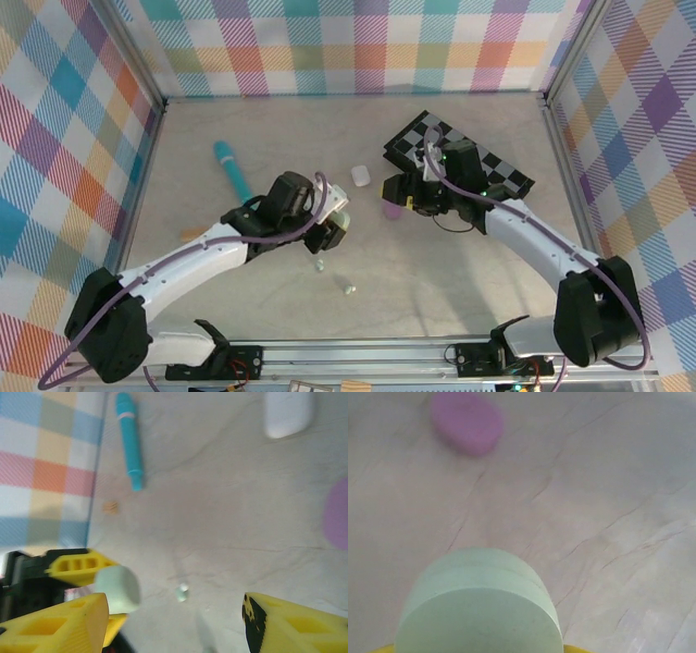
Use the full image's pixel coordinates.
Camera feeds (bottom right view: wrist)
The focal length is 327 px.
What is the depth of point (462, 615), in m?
0.07
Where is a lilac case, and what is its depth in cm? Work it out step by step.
Location: (466, 420)
Opposite edges: (432, 398), (497, 441)
Size in the image = sqrt((497 - 432)^2 + (441 - 398)^2) = 78 px
Physical size ≈ 6.0 cm
Distance from the camera = focal length * physical size / size in the image = 327 * 6.0 / 78 = 25.2 cm
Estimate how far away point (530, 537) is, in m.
0.25
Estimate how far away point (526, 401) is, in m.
0.28
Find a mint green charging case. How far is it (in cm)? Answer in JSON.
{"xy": [478, 650], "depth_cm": 7.1}
